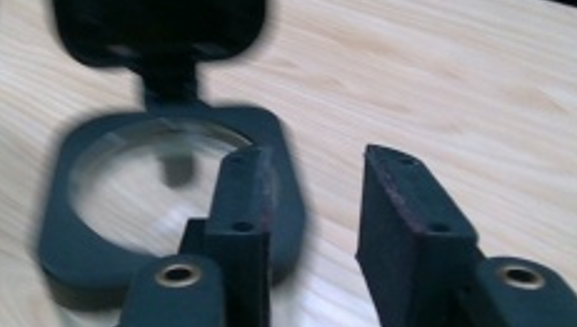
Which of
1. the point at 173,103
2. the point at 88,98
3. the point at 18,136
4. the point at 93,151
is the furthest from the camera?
the point at 88,98

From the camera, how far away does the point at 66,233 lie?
13.6 centimetres

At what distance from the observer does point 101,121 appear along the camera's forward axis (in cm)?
17.4

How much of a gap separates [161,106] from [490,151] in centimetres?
20.1

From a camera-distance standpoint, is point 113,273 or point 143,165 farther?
point 143,165

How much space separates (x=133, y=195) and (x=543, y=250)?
18.9cm

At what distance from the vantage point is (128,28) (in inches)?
7.09

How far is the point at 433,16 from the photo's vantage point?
17.53 inches

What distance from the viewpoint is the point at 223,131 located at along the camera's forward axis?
176 millimetres

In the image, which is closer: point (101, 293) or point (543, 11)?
point (101, 293)

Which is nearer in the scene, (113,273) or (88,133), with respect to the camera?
(113,273)

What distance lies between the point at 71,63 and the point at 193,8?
21.7 cm

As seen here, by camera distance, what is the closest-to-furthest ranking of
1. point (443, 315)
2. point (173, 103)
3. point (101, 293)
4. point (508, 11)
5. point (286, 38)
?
point (443, 315)
point (101, 293)
point (173, 103)
point (286, 38)
point (508, 11)

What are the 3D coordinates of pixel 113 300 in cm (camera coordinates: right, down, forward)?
(-4.2, 3.3, 12.9)

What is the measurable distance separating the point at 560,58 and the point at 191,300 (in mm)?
403

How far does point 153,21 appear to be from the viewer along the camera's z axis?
180 mm

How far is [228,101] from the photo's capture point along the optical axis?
336 millimetres

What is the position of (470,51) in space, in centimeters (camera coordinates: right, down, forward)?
(13.2, -8.2, 40.0)

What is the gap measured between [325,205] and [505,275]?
0.647 feet

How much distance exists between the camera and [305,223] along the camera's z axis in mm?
144

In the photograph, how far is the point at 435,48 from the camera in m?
0.402

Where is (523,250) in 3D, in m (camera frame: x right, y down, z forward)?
(0.107, 0.040, 0.251)

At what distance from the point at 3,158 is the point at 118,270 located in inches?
7.63
